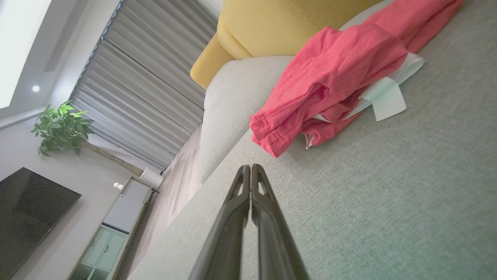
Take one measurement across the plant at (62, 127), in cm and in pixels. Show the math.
True size ≈ 77.7 cm
Edges: (46, 155), (74, 109)
Size in the image = √((74 − 46)² + (155 − 109)²) = 54 px
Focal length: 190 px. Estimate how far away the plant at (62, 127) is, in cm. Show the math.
Distance from the camera = focal length × true size ÷ size in the image = 190 × 77.7 ÷ 54 = 273.4 cm
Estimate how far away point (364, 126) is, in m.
0.18
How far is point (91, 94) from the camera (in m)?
3.21
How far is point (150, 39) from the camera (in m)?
3.03
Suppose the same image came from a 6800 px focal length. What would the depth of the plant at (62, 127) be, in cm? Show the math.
Distance from the camera = focal length × true size ÷ size in the image = 6800 × 77.7 ÷ 54 = 9784.4 cm
